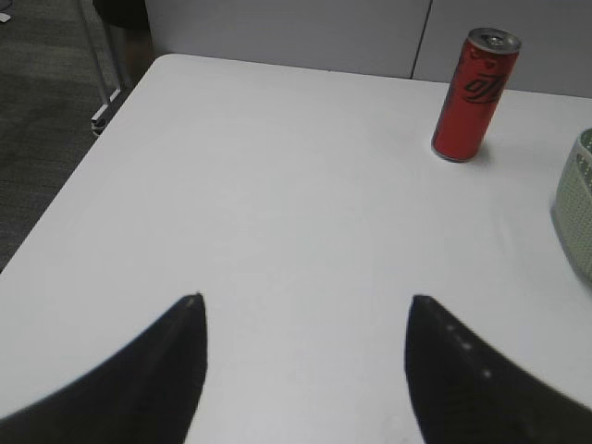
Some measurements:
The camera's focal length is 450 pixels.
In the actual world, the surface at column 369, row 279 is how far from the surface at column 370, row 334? 5.2 centimetres
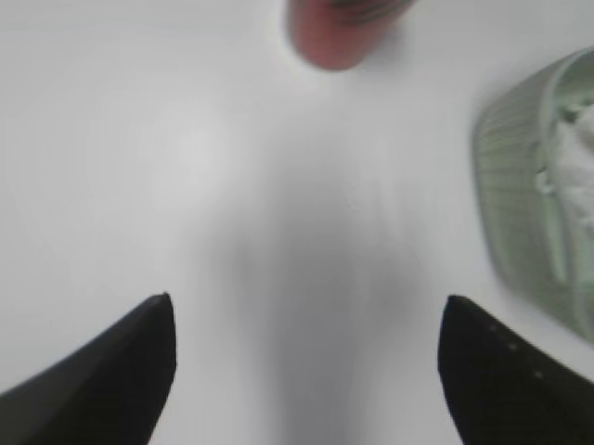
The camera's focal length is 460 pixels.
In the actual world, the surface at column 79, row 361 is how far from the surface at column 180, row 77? 22.0 centimetres
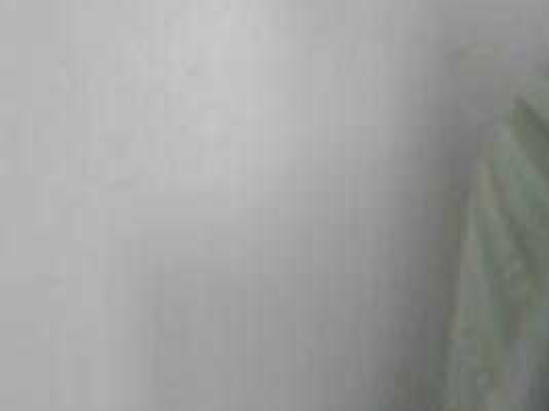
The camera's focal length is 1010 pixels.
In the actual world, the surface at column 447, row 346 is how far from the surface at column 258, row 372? 3.9 centimetres
